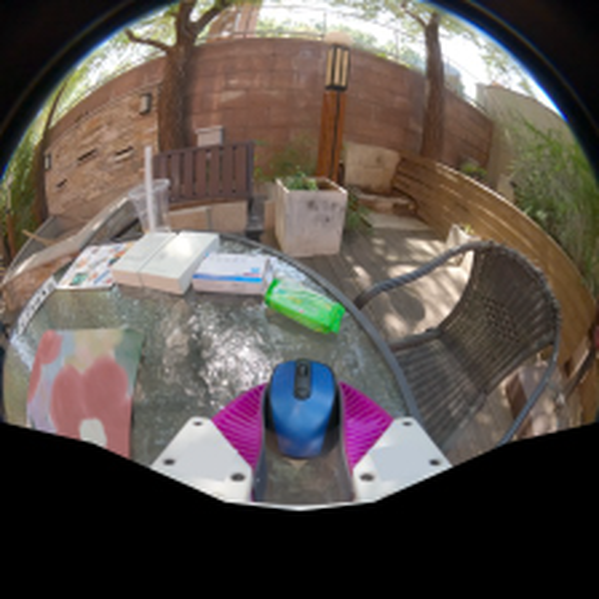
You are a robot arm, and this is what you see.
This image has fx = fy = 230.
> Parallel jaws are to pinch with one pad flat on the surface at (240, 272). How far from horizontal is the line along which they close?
About 88 deg
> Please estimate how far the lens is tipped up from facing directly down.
About 46 deg
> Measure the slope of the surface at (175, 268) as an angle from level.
About 1 deg
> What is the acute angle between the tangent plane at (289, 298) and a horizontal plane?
About 4 deg
